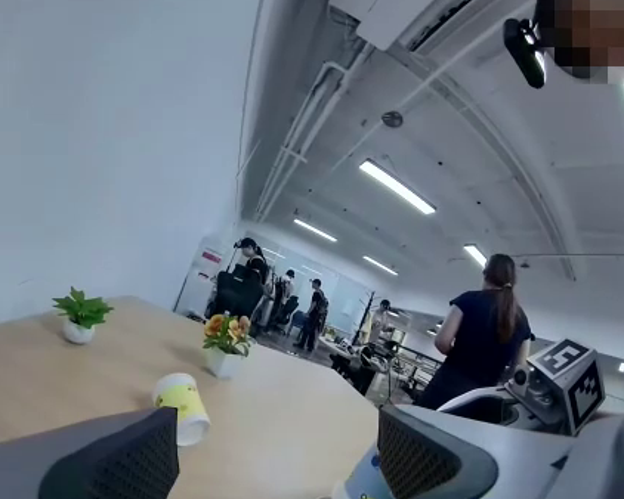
Give the depth of the spot at [289, 101] relative to the camera. Tell me briefly. -> The spot at [289, 101] is at a depth of 279.0 cm.
Give the depth of the spot at [221, 109] relative to the camera. Tell me briefly. -> The spot at [221, 109] is at a depth of 117.7 cm.
Give the depth of the spot at [226, 415] relative to the camera. Tell me briefly. -> The spot at [226, 415] is at a depth of 30.4 cm.
Give the depth of the spot at [244, 272] relative to the camera. Tell me briefly. -> The spot at [244, 272] is at a depth of 222.1 cm.
Give the depth of the spot at [203, 105] relative to the camera. Tell me briefly. -> The spot at [203, 105] is at a depth of 91.9 cm.
